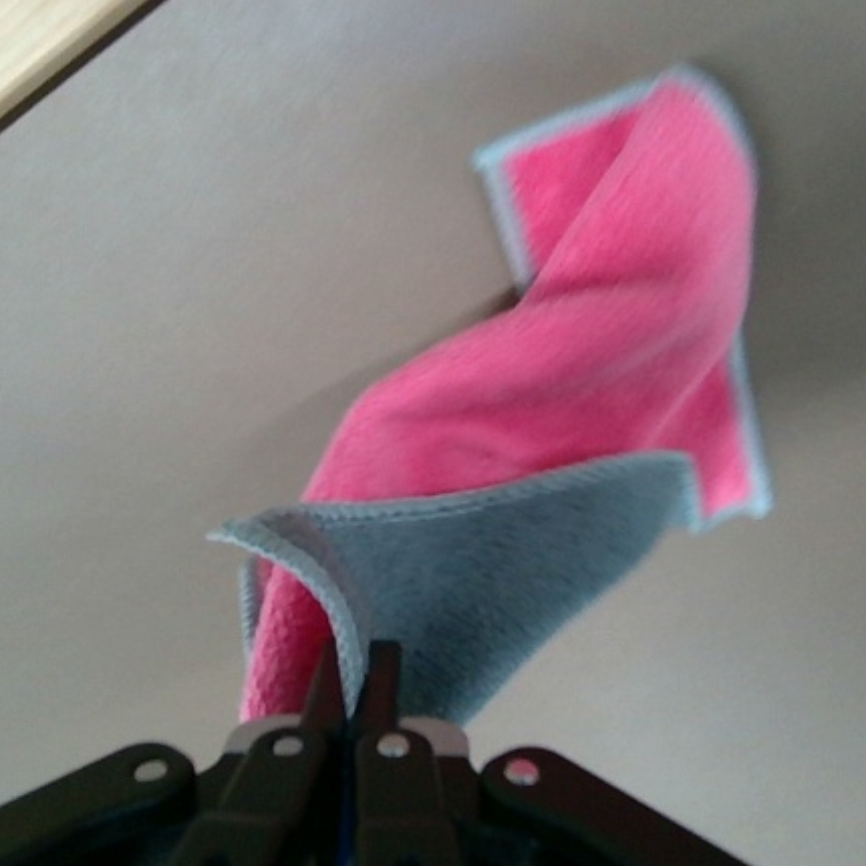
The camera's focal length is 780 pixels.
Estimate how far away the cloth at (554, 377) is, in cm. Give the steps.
Physical size ≈ 17.0 cm
Edges: (245, 592), (750, 242)
Size in pixels = √((750 − 245)² + (592 − 242)²) = 614 px
Distance = focal length × physical size ÷ size in pixels = 780 × 17.0 ÷ 614 = 21.6 cm
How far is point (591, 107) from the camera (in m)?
0.221
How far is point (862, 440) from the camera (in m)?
0.259
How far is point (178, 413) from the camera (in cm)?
27.4
